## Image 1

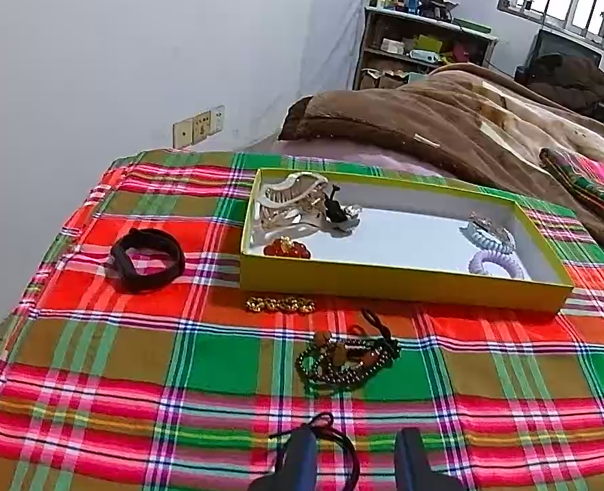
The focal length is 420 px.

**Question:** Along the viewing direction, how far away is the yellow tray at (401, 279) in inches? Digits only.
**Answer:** 11.8

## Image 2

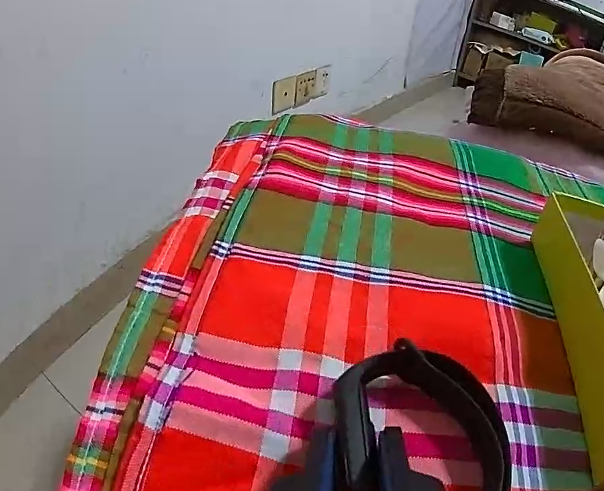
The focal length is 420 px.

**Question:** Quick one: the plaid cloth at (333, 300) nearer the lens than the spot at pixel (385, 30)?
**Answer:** Yes.

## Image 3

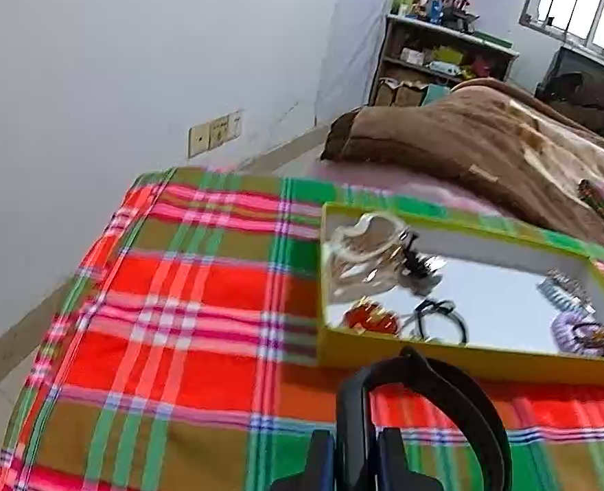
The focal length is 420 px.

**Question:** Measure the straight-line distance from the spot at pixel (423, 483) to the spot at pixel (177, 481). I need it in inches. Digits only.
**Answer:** 5.5

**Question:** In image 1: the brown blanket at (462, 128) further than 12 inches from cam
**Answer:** Yes.

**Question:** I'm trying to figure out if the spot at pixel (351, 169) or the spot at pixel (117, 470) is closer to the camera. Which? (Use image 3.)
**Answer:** spot at pixel (117, 470)

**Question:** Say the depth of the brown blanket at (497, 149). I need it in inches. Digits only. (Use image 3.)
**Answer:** 26.0

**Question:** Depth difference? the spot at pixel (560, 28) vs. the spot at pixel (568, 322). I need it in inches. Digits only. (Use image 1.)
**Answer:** 68.8

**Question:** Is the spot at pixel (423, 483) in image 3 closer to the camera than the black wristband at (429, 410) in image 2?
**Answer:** Yes.

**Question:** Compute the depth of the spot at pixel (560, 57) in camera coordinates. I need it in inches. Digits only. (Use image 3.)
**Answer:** 79.9

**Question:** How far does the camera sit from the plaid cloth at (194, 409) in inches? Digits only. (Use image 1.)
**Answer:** 8.8

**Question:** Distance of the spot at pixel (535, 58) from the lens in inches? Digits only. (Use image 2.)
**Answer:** 69.8

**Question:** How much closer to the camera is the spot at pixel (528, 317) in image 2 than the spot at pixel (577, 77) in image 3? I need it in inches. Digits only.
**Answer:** 67.1

